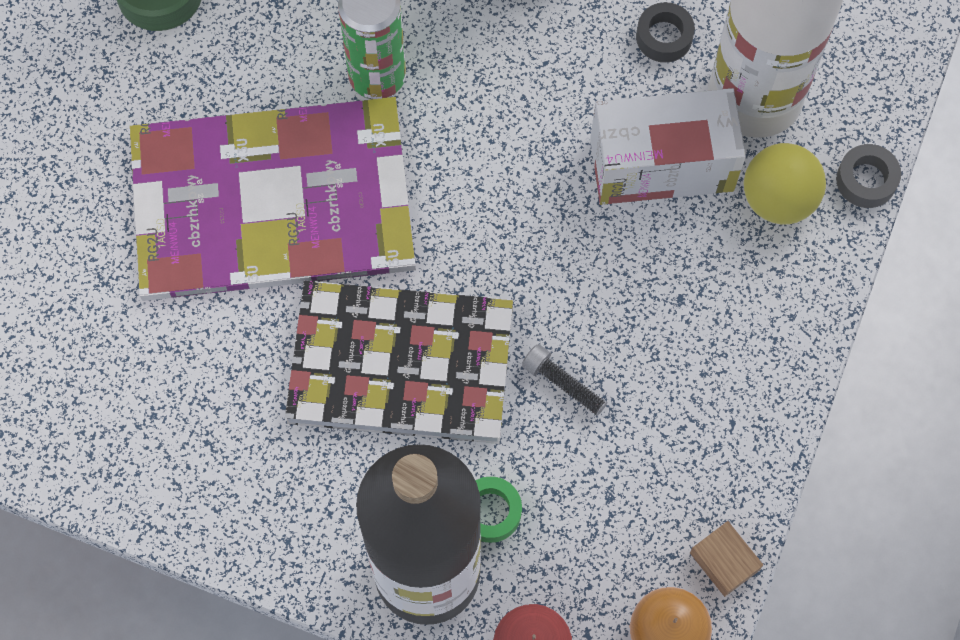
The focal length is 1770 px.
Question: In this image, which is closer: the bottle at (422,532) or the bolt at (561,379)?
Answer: the bottle

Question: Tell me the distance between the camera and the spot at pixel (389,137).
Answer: 159cm

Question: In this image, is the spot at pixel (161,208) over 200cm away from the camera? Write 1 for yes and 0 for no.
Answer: 0

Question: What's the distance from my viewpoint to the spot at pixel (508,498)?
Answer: 147cm

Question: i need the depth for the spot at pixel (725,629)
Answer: 145cm

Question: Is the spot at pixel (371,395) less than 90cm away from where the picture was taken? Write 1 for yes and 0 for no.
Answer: 0

